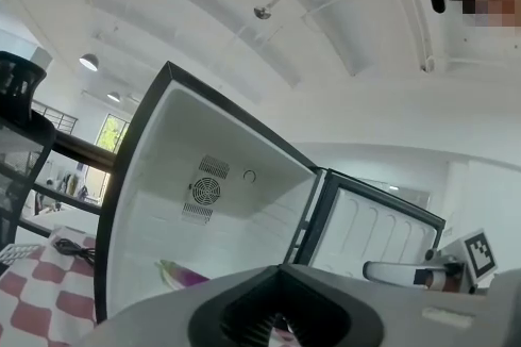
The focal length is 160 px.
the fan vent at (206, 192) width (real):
8.3 cm
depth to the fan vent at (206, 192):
46.7 cm
